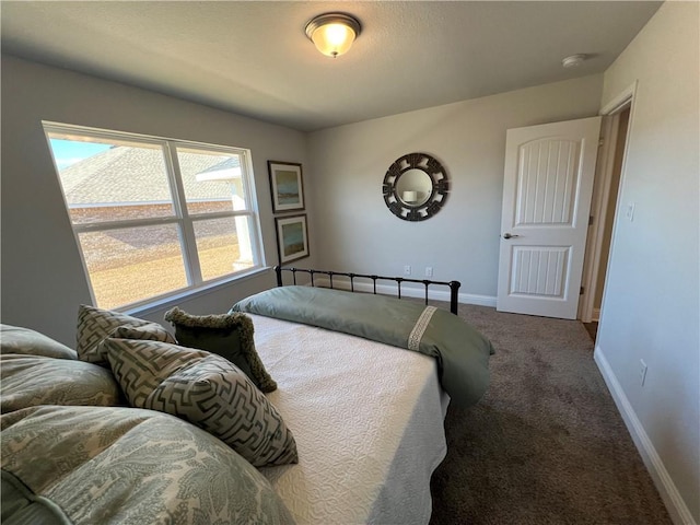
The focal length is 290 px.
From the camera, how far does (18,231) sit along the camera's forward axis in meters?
1.75

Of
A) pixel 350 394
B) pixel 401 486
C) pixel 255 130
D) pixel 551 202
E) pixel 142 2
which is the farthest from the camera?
pixel 255 130

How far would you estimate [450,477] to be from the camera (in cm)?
141

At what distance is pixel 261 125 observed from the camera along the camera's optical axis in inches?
132

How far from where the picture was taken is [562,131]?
8.56 ft

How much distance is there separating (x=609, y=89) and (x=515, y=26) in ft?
4.35

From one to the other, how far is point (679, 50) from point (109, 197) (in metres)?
3.58

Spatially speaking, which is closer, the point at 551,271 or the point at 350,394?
the point at 350,394

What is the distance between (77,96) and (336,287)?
3331 millimetres

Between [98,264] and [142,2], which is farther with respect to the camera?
[98,264]

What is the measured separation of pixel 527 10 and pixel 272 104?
2.14m

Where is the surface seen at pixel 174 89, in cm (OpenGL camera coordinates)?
(-140, 139, -232)

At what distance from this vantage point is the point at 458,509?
1.27 m

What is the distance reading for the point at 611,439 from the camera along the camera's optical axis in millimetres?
1582

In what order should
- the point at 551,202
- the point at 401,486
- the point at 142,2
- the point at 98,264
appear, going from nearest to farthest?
the point at 401,486 < the point at 142,2 < the point at 98,264 < the point at 551,202

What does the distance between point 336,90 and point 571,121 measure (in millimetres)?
2101

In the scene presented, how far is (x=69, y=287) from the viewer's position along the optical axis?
1980 mm

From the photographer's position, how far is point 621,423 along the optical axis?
1675 mm

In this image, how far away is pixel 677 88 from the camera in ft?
4.62

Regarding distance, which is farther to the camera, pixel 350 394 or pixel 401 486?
pixel 350 394

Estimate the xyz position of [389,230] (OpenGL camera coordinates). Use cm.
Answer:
(52, 42, -381)

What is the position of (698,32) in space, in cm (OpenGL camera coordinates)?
(152, 101, -127)

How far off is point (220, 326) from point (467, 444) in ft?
4.73
